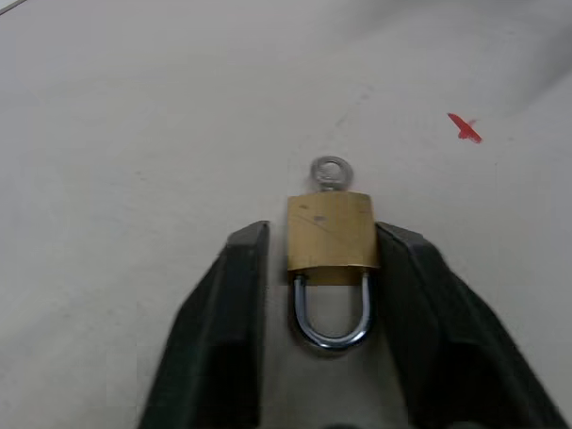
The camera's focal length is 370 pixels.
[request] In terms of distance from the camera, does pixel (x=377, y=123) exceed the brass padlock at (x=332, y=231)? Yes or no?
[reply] yes
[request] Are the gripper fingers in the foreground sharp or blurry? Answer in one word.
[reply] Blurry
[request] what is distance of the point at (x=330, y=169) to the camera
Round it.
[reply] roughly 0.11 m
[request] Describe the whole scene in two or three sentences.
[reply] A small brass-coloured padlock with a silver shackle sits between two dark gripper fingers over a pale, plain surface. A small metal ring shows at the end of the lock opposite the shackle. A red mark is on the surface off to the upper right.
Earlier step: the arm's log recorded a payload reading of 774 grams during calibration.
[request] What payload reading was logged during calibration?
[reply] 774 grams
